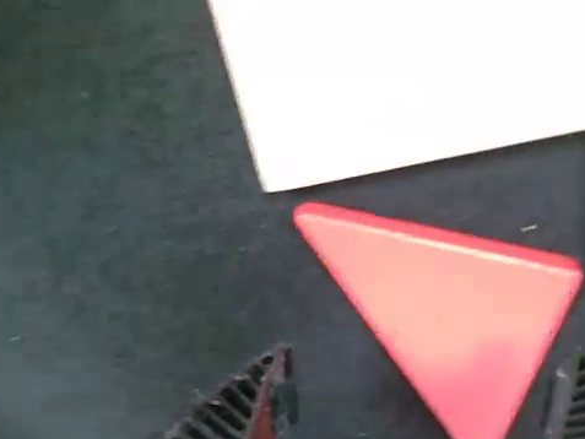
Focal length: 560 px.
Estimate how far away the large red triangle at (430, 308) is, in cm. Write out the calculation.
Physical size ≈ 4.5 cm
Edges: (381, 345), (516, 245)
Size in the image = √((516 − 381)² + (345 − 245)²) = 168 px
Depth = focal length × physical size / size in the image = 560 × 4.5 / 168 = 15.0 cm
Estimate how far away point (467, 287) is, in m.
0.143
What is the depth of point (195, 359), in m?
0.173
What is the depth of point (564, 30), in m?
0.116
